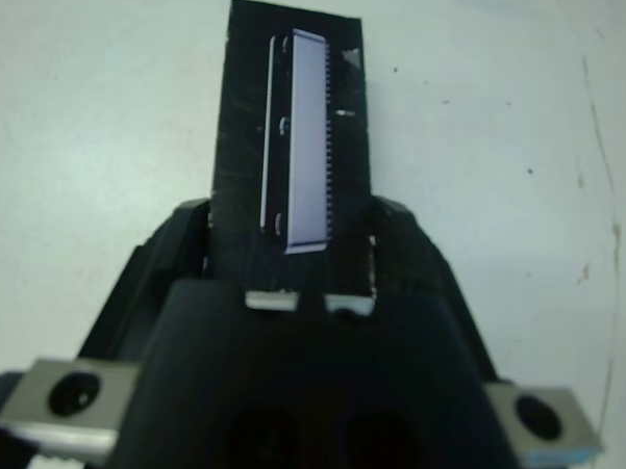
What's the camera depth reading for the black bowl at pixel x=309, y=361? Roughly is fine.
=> This photo doesn't show any black bowl.
